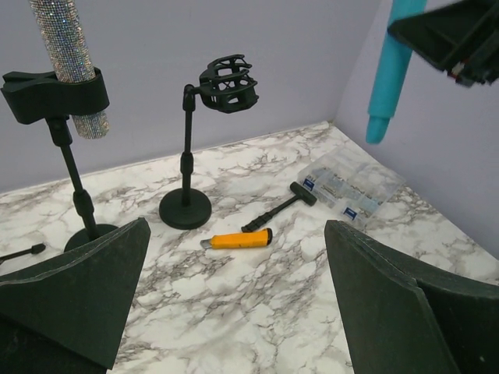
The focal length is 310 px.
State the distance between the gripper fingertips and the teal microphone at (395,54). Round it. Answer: 30 cm, roughly.
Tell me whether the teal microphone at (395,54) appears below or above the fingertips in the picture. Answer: In the picture, the teal microphone at (395,54) is above the fingertips.
